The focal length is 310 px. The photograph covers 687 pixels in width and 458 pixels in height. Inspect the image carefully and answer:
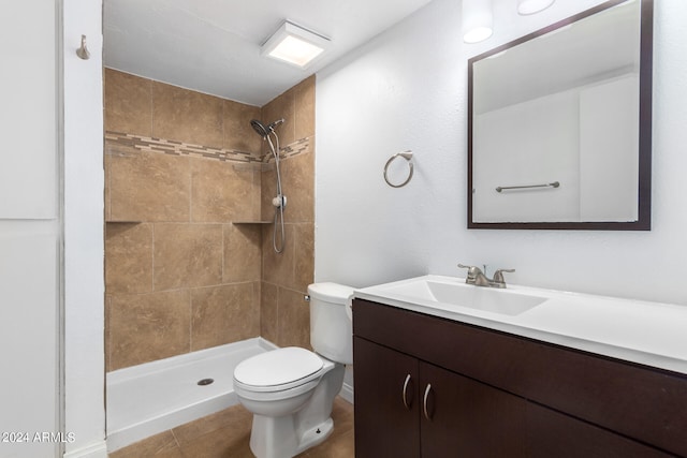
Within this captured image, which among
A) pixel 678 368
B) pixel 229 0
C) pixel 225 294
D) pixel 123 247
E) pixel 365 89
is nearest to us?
pixel 678 368

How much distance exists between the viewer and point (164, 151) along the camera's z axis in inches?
94.7

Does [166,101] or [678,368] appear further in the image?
[166,101]

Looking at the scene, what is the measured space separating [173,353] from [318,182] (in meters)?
1.76

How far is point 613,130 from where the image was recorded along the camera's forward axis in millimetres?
1027

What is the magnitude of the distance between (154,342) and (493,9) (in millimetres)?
2939

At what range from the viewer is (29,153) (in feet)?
4.36

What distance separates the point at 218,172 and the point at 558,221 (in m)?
2.44

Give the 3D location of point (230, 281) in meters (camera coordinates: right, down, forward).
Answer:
(-0.99, 0.46, 2.75)

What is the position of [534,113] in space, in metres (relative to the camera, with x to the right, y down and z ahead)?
(0.74, -0.45, 1.22)

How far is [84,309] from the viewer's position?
1.46 meters

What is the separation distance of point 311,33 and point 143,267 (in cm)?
199

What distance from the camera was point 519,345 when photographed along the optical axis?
0.79 metres

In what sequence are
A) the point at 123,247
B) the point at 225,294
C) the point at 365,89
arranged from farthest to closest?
the point at 225,294
the point at 123,247
the point at 365,89

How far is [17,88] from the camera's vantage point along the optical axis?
50.9 inches

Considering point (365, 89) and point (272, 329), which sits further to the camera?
point (272, 329)

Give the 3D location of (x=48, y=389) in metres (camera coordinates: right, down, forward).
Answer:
(-1.28, 0.70, 1.36)

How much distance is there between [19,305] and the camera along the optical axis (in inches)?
51.4

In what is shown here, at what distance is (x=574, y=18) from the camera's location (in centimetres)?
111

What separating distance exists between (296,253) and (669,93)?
6.90ft

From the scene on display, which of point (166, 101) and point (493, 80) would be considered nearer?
point (493, 80)

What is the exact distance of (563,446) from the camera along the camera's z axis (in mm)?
723

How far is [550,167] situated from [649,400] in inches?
31.8
